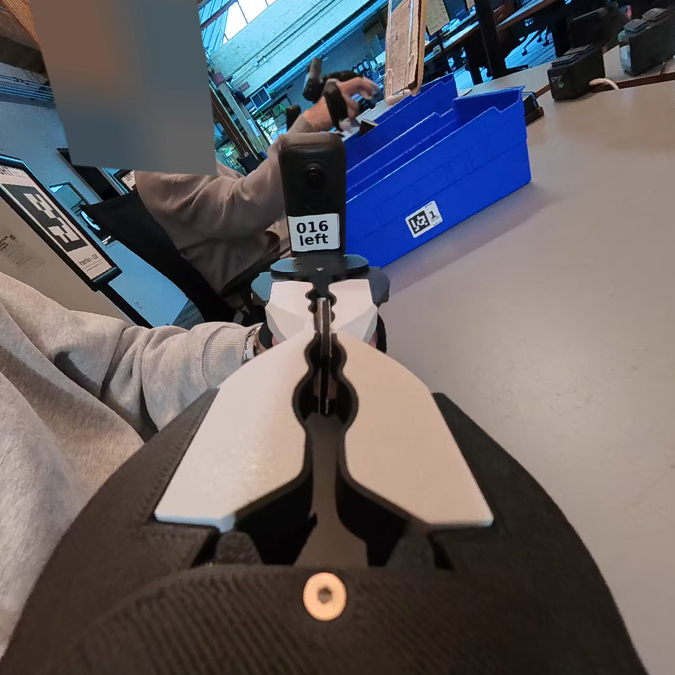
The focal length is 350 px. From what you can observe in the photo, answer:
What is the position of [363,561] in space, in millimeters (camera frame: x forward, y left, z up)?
(197, -14, -130)

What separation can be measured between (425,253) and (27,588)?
0.472 m

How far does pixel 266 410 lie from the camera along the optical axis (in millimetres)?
88

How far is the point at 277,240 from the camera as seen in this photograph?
103.1 centimetres

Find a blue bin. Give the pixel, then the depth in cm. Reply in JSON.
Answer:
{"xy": [443, 171], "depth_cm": 42.3}

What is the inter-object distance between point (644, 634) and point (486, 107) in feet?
1.810

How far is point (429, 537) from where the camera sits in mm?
62

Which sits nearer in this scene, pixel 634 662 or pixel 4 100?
pixel 634 662

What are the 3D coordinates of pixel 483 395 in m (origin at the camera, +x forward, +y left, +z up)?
(0.243, -0.100, -0.041)

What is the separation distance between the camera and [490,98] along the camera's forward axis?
1.514 ft

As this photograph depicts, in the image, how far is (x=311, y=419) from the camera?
32.2 cm

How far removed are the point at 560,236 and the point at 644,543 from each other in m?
0.272

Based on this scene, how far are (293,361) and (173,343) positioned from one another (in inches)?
13.41

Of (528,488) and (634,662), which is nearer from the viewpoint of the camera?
(634,662)

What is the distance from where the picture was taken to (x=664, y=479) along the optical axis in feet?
0.517

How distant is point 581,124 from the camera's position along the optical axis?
0.505m

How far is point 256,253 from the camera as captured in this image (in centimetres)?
104.2
